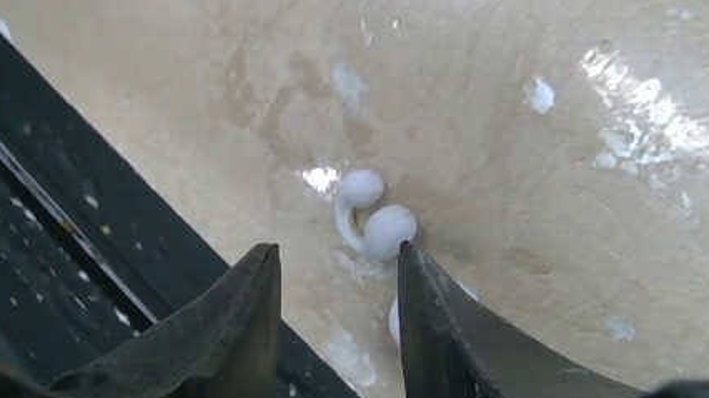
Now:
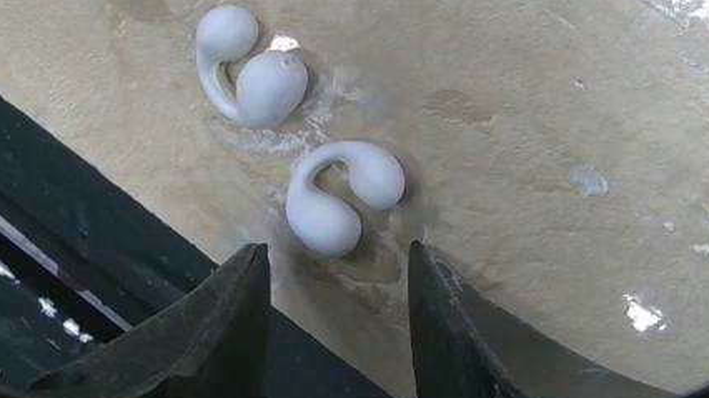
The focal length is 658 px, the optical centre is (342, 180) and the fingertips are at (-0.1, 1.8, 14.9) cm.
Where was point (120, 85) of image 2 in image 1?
[270, 214]
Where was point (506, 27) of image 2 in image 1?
[565, 209]
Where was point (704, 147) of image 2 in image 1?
[707, 313]
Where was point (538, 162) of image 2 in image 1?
[582, 309]
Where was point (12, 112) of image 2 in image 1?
[176, 222]
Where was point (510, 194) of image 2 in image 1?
[559, 331]
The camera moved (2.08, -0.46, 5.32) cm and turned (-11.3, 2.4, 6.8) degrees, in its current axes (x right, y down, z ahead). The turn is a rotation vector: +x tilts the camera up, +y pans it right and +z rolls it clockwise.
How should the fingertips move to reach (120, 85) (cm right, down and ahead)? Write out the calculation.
In image 1: (270, 214)
Lens distortion: small
Corrected for the turn = (270, 214) rotated by (11.3, -2.4, -6.8) degrees = (238, 94)
Disparity in x = 238 - 120 = 118 px
Pixels from centre = 238 - 342 = -104 px
Depth = (focal length · move right - pixels from centre · move ahead) / disparity = (658 · 2.08 - (-104) · 5.32) / 118 = (1368.64 - (-553.28)) / 118 = 1921.92 / 118 = 16.3 cm
Right of the camera = (x - centre x) · depth / focal length = (120 - 342) · 16.3 / 658 = -5.5 cm
Down from the camera = (y - centre y) · depth / focal length = (85 - 180) · 16.3 / 658 = -2.4 cm
From the fingertips = (right, down, depth) - fingertips = (-5.5, -2.4, 16.3) - (-0.1, 1.8, 14.9) = (-5.4, -4.2, 1.4) cm
Between the fingers? no
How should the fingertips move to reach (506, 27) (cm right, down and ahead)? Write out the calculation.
In image 1: (565, 209)
Lens distortion: small
Corrected for the turn = (565, 209) rotated by (11.3, -2.4, -6.8) degrees = (532, 54)
Disparity in y = 54 - 27 = 27 px
Pixels from centre = 54 - 180 = -126 px
Depth = (focal length · move down - pixels from centre · move ahead) / disparity = (658 · (-0.46) - (-126) · 5.32) / 27 = (-302.68 - (-670.32)) / 27 = 367.64 / 27 = 13.6 cm
Right of the camera = (x - centre x) · depth / focal length = (506 - 342) · 13.6 / 658 = 3.4 cm
Down from the camera = (y - centre y) · depth / focal length = (27 - 180) · 13.6 / 658 = -3.2 cm
From the fingertips = (right, down, depth) - fingertips = (3.4, -3.2, 13.6) - (-0.1, 1.8, 14.9) = (3.5, -5.0, -1.3) cm
Between the fingers? no
